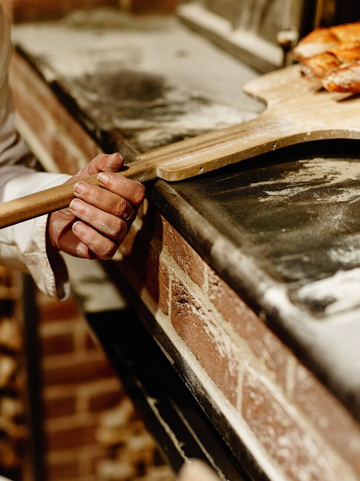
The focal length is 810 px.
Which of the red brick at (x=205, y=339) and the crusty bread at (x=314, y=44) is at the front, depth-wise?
The red brick
